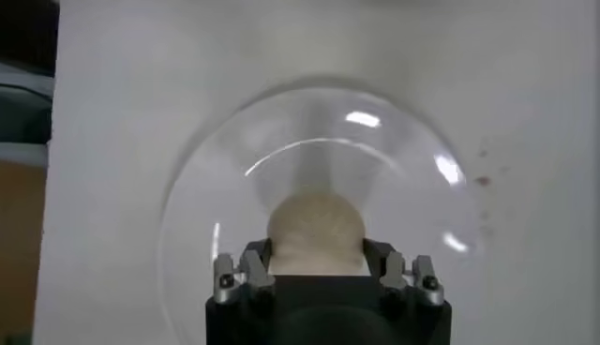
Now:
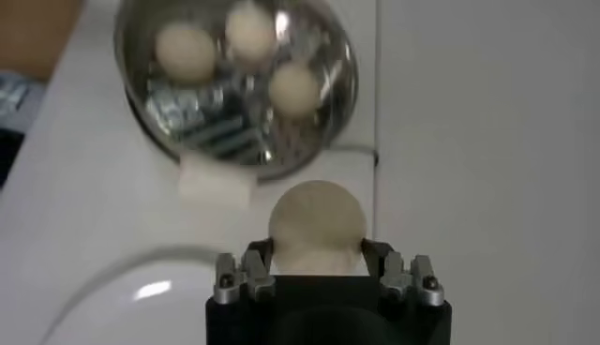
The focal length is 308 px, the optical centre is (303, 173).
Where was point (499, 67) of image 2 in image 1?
out of view
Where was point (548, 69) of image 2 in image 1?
out of view
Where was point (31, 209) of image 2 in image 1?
[114, 59]
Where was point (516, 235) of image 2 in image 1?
out of view
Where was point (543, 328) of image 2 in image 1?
out of view
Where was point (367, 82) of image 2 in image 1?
out of view
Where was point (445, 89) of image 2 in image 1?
out of view
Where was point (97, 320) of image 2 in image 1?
[227, 205]
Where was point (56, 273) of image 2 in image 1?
[165, 145]
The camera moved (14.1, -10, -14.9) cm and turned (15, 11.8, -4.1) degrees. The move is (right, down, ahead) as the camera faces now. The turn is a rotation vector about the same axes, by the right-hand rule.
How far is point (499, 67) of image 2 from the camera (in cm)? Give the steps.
In image 1: out of view, so can't triangulate
Depth by eye ~ 83.6 cm
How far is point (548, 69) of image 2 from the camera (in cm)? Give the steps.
In image 1: out of view, so can't triangulate
Depth by eye ~ 89.3 cm
